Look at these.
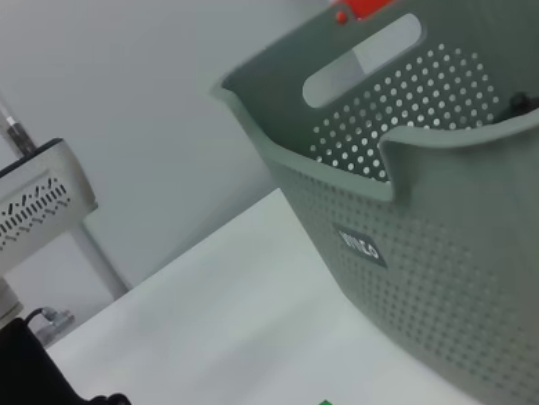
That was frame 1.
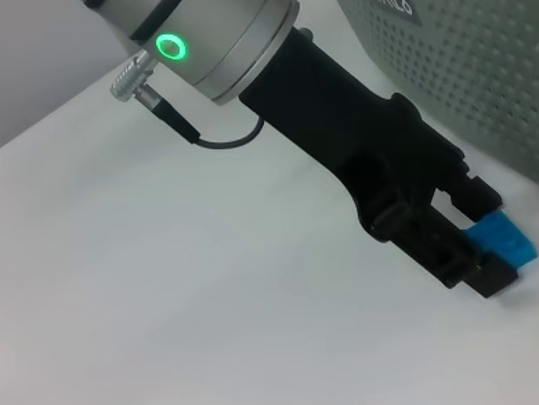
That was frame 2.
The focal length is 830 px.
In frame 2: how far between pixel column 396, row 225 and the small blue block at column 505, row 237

77 mm

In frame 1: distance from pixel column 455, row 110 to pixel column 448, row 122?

11 mm

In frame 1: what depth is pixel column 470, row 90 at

678 mm

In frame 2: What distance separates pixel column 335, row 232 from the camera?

473 mm

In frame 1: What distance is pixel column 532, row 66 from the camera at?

658 mm

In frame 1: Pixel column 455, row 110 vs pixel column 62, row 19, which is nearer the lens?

Pixel column 455, row 110

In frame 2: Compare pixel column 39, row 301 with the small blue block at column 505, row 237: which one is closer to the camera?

The small blue block at column 505, row 237

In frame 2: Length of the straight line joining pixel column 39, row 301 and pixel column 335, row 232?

227 mm

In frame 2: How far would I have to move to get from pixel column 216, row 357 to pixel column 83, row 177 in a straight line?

274 mm

